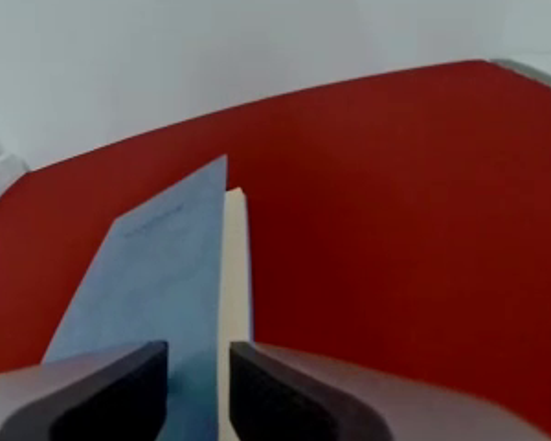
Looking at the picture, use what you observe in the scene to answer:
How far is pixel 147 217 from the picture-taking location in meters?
0.234

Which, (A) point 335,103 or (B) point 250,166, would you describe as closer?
(B) point 250,166

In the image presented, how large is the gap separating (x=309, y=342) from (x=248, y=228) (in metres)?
0.114

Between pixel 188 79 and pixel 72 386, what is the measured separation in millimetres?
568

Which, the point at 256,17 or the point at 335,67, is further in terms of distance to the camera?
the point at 335,67

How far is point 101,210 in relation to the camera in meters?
0.321

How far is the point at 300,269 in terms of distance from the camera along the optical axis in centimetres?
19.9

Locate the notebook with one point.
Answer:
(157,289)

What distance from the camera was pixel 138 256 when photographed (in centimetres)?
19.4

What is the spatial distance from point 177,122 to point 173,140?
116mm

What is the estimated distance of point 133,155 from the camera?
46.4 cm

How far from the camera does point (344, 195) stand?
25.5 centimetres

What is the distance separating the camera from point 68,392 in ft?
0.173

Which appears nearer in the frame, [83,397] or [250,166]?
[83,397]

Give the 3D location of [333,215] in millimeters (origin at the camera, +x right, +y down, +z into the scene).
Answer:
(48, -4, 237)

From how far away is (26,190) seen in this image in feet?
1.579

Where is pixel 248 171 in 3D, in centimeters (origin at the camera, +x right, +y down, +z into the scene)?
(-2.9, -5.6, 31.8)

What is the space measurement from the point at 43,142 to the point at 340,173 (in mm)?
750
